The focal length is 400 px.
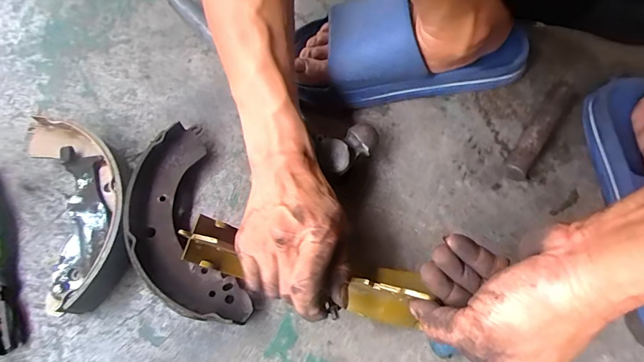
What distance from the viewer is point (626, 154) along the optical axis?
402 mm

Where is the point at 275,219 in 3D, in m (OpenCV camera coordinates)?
(-0.035, 0.029, 0.304)

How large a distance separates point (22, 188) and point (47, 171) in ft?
0.09

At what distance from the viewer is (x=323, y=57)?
443 millimetres

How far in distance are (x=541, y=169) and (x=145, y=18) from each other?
0.51 meters

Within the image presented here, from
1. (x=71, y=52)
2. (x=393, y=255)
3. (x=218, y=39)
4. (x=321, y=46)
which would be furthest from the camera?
(x=71, y=52)

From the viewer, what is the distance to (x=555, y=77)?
477 mm

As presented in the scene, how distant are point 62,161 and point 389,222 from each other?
1.099 feet

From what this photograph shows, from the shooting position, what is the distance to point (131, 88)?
0.48 m

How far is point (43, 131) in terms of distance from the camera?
0.42m

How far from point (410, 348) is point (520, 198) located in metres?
0.19

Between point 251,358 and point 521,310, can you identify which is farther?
point 251,358

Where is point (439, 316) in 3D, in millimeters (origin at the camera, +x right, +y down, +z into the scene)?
(73, 84, 250)

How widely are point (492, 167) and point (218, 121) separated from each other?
0.31 m

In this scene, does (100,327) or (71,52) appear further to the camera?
(71,52)

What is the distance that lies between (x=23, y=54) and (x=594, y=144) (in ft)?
2.21

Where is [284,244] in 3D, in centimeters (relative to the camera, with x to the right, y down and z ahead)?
(-2.8, 4.7, 29.5)

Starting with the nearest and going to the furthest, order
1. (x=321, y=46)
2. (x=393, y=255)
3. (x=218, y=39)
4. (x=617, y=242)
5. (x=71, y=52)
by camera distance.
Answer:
(x=617, y=242)
(x=218, y=39)
(x=393, y=255)
(x=321, y=46)
(x=71, y=52)

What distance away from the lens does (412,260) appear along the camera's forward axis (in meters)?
0.39

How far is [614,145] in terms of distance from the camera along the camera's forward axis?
0.41 meters

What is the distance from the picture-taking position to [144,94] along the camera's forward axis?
1.559 ft

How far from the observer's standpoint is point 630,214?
21.3 cm

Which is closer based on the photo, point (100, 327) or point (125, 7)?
point (100, 327)
